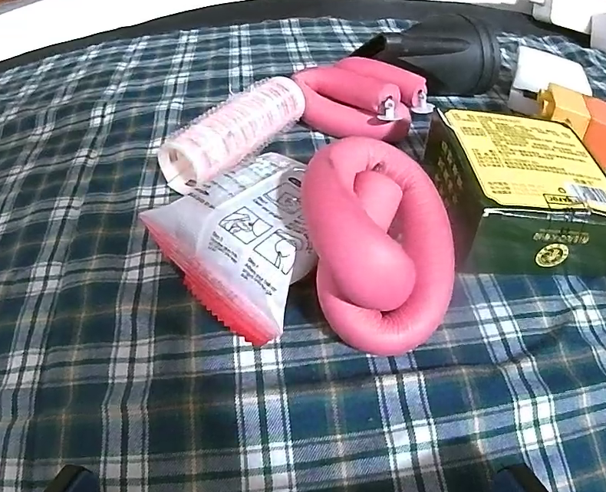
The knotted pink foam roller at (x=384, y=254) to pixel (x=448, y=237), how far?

A string stretched from the knotted pink foam roller at (x=384, y=254) to pixel (x=448, y=237) would measure 33 millimetres.

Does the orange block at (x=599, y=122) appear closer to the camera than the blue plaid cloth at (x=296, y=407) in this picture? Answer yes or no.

No.

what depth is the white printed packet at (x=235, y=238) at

From where the picture was taken, the white printed packet at (x=235, y=238) is about 133 millimetres away.

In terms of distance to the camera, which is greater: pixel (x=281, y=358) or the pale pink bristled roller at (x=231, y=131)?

Measured from the camera, the farther of pixel (x=281, y=358) and the pale pink bristled roller at (x=231, y=131) is the pale pink bristled roller at (x=231, y=131).

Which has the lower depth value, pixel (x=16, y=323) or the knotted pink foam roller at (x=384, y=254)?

In the comparison between pixel (x=16, y=323) and the knotted pink foam roller at (x=384, y=254), the closer to the camera is the knotted pink foam roller at (x=384, y=254).

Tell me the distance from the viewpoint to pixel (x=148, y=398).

From the viewpoint of this photo, pixel (x=148, y=398) is 124 millimetres away.

